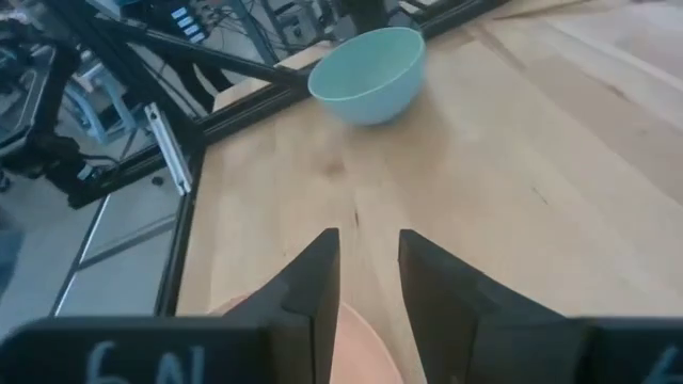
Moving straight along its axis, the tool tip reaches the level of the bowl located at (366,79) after 16.7 inches.
